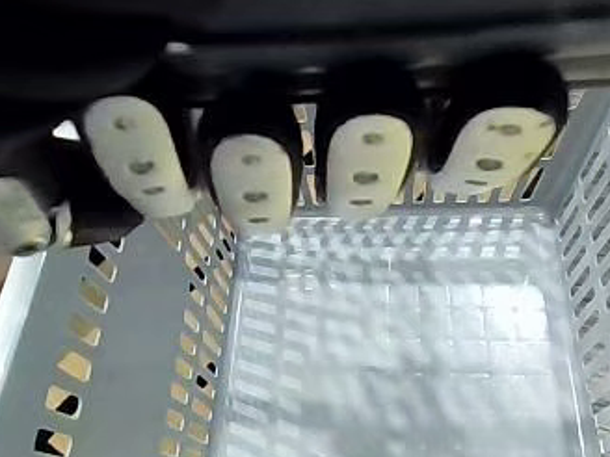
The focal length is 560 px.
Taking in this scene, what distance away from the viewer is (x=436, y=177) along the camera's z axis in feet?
0.301

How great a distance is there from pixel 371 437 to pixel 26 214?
28.4cm

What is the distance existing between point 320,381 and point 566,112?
29.4 cm

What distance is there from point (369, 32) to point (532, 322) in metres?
0.337

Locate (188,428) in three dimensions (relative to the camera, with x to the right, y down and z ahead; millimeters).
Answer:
(-61, 106, 292)

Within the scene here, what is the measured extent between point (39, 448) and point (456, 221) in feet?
1.053

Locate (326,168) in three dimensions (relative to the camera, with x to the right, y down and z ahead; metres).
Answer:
(0.003, -0.009, 0.088)

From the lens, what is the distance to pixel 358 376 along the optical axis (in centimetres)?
35.1

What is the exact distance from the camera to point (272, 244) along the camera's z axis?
38.8 cm

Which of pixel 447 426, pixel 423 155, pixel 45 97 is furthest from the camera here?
pixel 447 426

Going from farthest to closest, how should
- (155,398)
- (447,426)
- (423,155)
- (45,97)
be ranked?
(447,426), (155,398), (423,155), (45,97)

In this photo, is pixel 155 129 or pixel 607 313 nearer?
pixel 155 129

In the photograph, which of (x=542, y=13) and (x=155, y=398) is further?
(x=155, y=398)

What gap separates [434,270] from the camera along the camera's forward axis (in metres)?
0.400

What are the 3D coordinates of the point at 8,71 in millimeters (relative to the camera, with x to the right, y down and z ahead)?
(-31, -17, 57)

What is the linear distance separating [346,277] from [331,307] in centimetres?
2.4

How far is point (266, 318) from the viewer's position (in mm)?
371

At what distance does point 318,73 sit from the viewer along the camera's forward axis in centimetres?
8.0

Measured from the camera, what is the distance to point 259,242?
1.276ft

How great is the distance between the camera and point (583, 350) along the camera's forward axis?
1.126ft

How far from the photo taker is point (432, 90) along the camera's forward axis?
83mm

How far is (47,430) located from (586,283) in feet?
1.000
